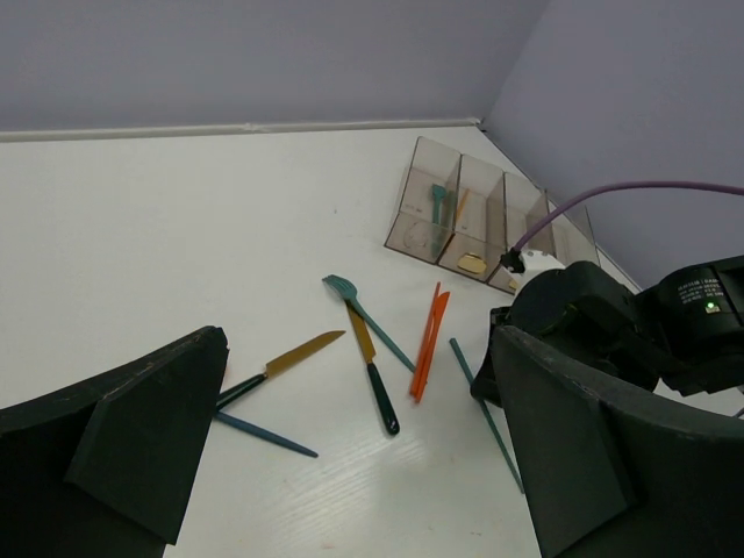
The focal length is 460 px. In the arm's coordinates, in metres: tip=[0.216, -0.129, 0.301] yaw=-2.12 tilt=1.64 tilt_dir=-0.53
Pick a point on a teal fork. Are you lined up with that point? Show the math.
Teal fork: at (342, 285)
Where the gripper would land if it went straight down: (257, 550)
Error right in the image ≈ 0.051 m
Error up in the image ≈ 0.287 m
Image right, in the arm's axes = (cos(yaw), sin(yaw)) = (cos(-2.12), sin(-2.12)) = (-0.522, -0.853)
Image up, in the arm's axes = (-sin(yaw), cos(yaw)) = (0.853, -0.522)
Move = error right × image right + error up × image up = 0.051 × (-0.522, -0.853) + 0.287 × (0.853, -0.522) = (0.218, -0.193) m
New position = tip + move = (0.216, -0.129) + (0.218, -0.193) = (0.434, -0.322) m
Length of the move = √(0.218² + (-0.193)²) = 0.291 m
Lined up (within 0.02 m)? 0.291 ≥ 0.02, so no
